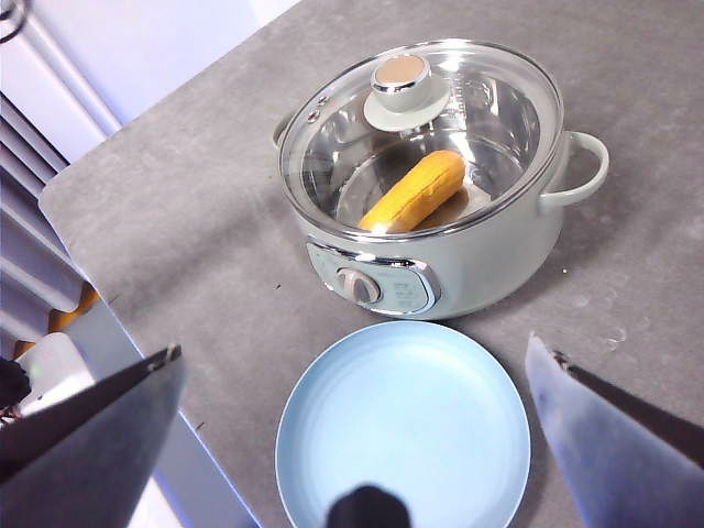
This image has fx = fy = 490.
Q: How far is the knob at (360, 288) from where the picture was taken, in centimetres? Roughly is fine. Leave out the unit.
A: 40
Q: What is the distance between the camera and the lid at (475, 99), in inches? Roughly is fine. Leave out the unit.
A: 19
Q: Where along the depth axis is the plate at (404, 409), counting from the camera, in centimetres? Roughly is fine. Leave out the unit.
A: 42
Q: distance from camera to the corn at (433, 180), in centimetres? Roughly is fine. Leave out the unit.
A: 45
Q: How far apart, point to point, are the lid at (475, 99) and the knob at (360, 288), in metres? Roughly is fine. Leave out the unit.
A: 0.22
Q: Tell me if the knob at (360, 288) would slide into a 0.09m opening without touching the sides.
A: Yes
